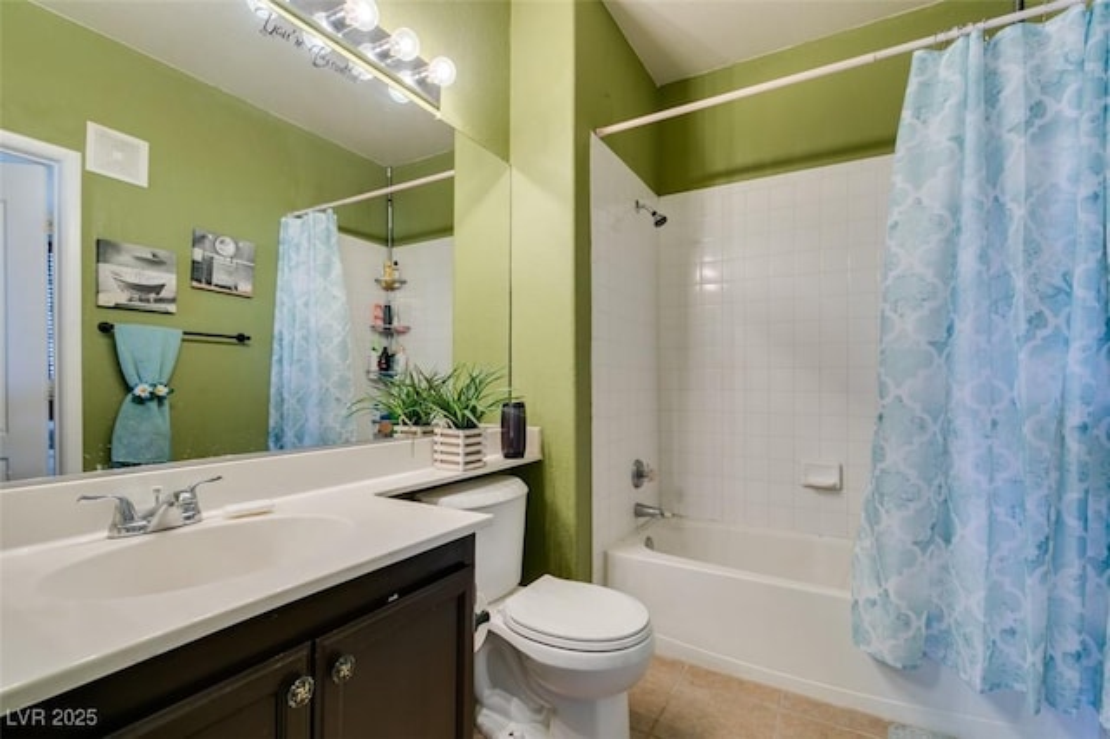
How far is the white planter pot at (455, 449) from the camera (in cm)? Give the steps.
Edges: (432, 449), (485, 449)
Physical size ≈ 16.9 cm
Apparent size = 485 - 432 = 53 px
Focal length ≈ 520 px
Distance from the camera = focal length × physical size / apparent size = 520 × 16.9 / 53 = 165.8 cm
